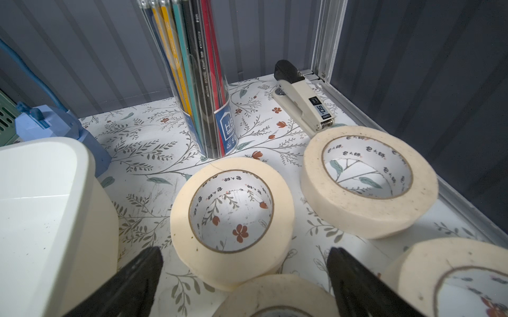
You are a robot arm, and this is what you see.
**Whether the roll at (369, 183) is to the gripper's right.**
Yes.

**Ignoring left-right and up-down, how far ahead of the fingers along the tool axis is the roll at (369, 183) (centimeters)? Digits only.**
11.3

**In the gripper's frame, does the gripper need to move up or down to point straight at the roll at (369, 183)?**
down

